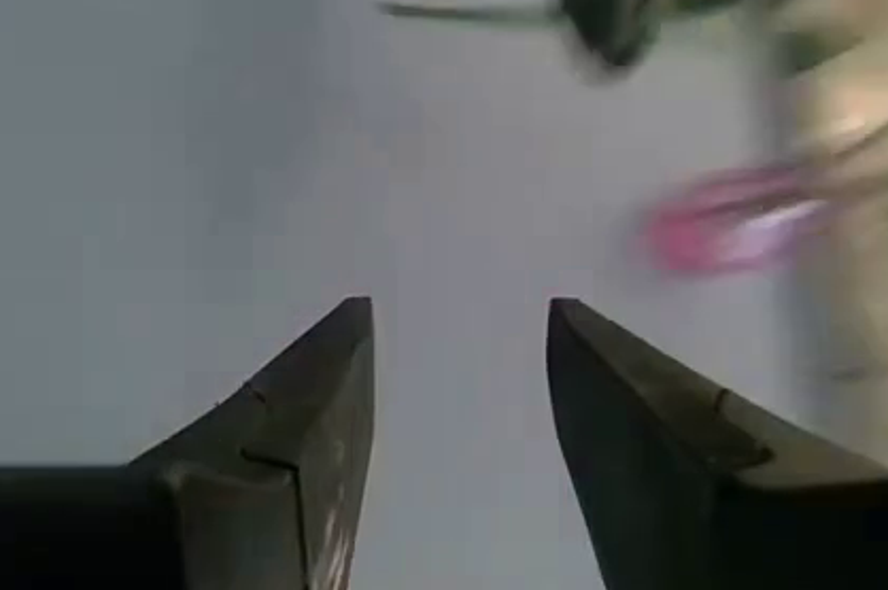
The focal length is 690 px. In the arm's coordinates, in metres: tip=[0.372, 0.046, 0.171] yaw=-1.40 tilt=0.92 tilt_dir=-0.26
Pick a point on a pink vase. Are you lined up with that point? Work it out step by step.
Pink vase: at (740, 221)
Spot straight below the gripper: (198, 447)
Error right in the image ≈ 0.257 m
Error up in the image ≈ 0.124 m
Image right, in the arm's axes = (cos(yaw), sin(yaw)) = (cos(-1.40), sin(-1.40)) = (0.170, -0.985)
Image up, in the arm's axes = (-sin(yaw), cos(yaw)) = (0.985, 0.170)
Move = error right × image right + error up × image up = 0.257 × (0.170, -0.985) + 0.124 × (0.985, 0.170) = (0.166, -0.232) m
New position = tip + move = (0.372, 0.046) + (0.166, -0.232) = (0.538, -0.186) m
Distance to move = √(0.166² + (-0.232)²) = 0.285 m
Lined up (within 0.02 m)? 0.285 ≥ 0.02, so no
